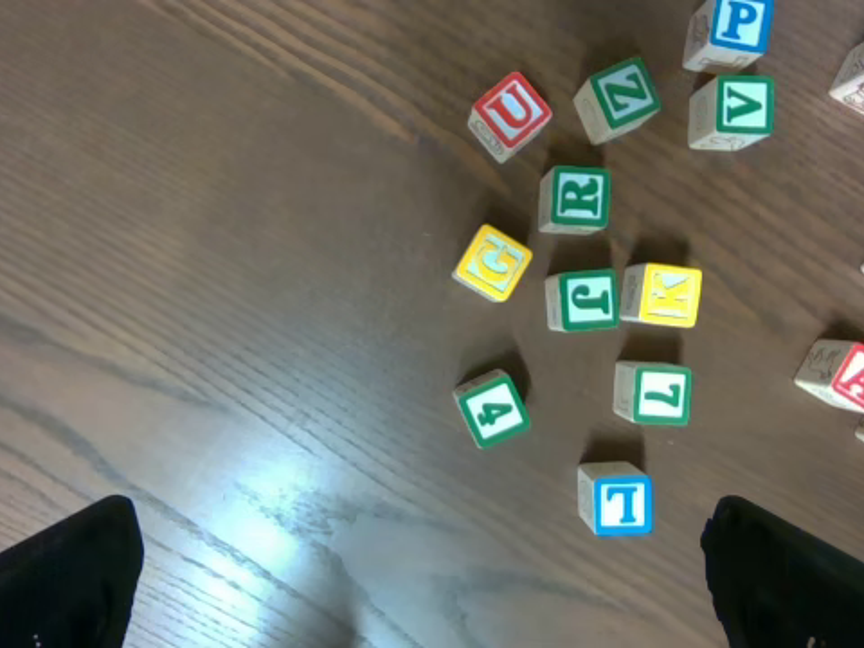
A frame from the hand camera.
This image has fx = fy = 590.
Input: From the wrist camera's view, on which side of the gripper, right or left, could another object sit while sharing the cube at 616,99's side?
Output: right
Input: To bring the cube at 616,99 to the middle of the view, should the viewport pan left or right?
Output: right
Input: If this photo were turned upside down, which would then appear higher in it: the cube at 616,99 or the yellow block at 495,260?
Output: the yellow block
